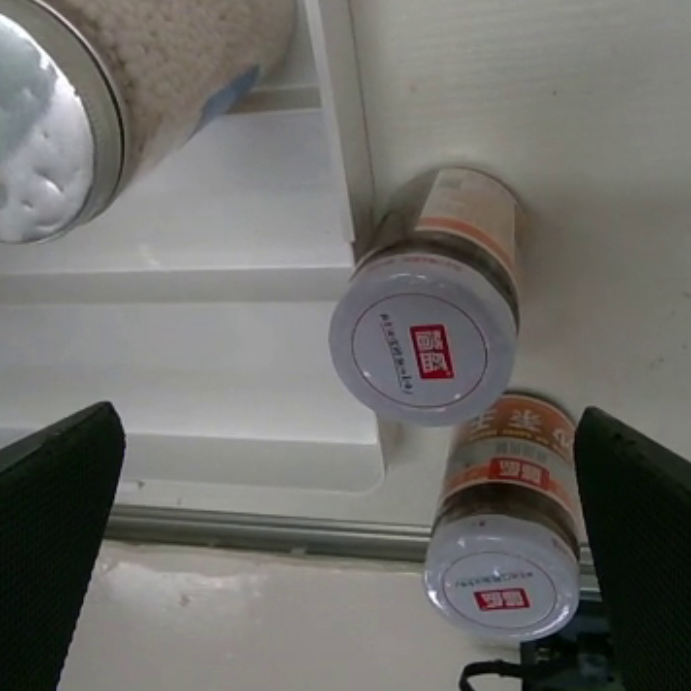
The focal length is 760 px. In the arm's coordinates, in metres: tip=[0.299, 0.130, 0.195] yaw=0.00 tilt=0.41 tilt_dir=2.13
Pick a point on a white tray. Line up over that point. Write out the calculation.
White tray: pixel (181, 309)
Spot straight below the gripper: (469, 144)
Offset right in the picture ≈ -0.134 m
Offset up in the picture ≈ -0.090 m
Picture right, in the arm's axes = (cos(yaw), sin(yaw)) = (cos(0.00), sin(0.00)) = (1.000, 0.000)
Picture up, in the arm's axes = (-sin(yaw), cos(yaw)) = (0.000, 1.000)
Move = offset right · picture right + offset up · picture up = -0.134 · (1.000, 0.000) + (-0.090) · (0.000, 1.000) = (-0.134, -0.090) m
Target = tip + move = (0.299, 0.130) + (-0.134, -0.090) = (0.165, 0.040) m
Length of the move = √((-0.134)² + (-0.090)²) = 0.161 m
Lined up before moving (within 0.02 m)? 0.161 ≥ 0.02, so no
